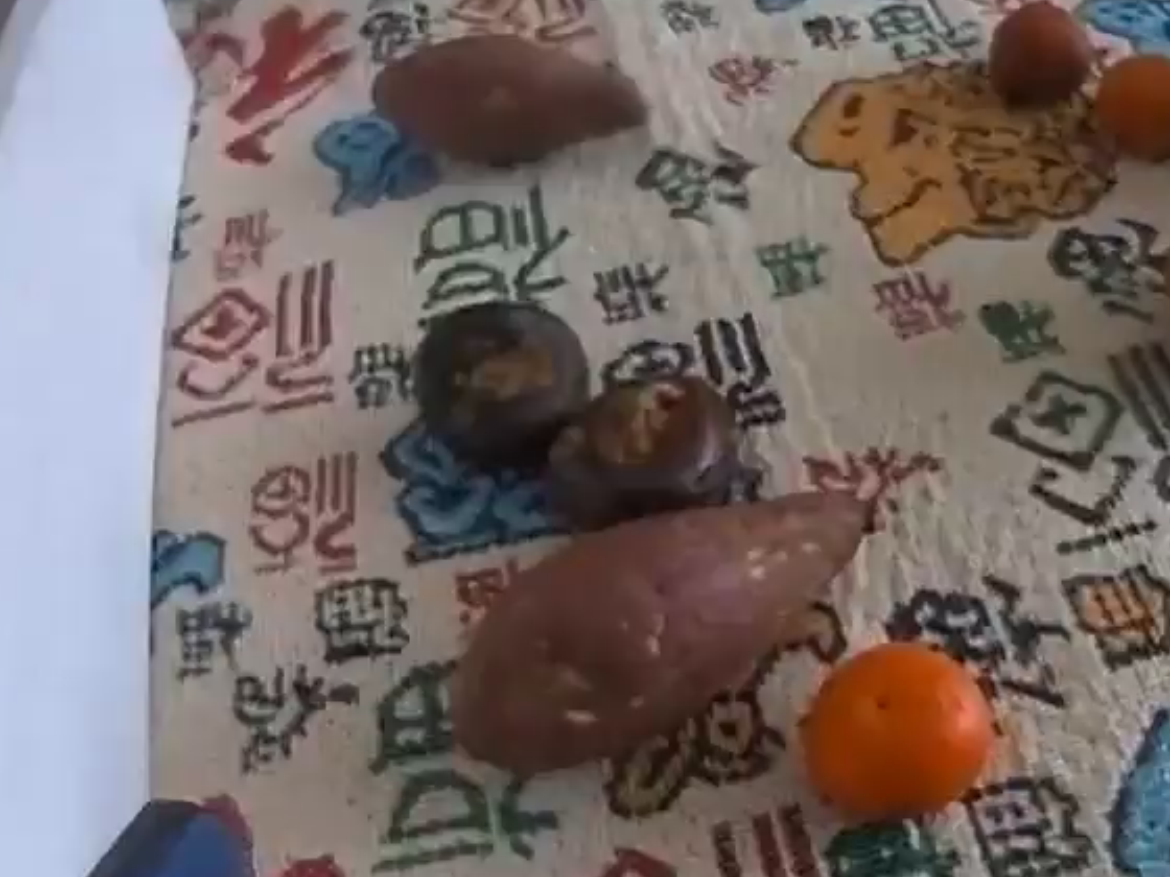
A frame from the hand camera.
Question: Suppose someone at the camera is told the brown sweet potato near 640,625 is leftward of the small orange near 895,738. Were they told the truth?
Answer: yes

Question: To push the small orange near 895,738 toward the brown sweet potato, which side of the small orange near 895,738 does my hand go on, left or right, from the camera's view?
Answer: right

